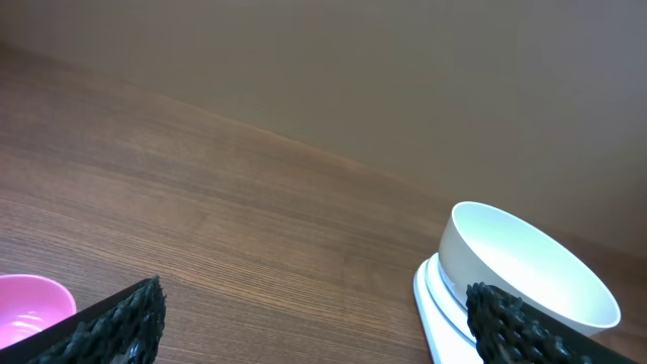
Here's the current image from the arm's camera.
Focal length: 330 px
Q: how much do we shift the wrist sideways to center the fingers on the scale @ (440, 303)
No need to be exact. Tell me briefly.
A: Estimate: 0.12 m right.
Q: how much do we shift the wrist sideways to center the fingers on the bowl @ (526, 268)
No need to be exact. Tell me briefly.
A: Estimate: 0.25 m right.
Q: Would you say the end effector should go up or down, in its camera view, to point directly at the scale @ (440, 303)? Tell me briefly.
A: Shift down.
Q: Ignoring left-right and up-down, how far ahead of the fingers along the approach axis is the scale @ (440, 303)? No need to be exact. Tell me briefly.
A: I'd say 0.17 m.
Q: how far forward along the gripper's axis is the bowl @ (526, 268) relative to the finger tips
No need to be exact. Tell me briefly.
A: 0.24 m along the approach axis.
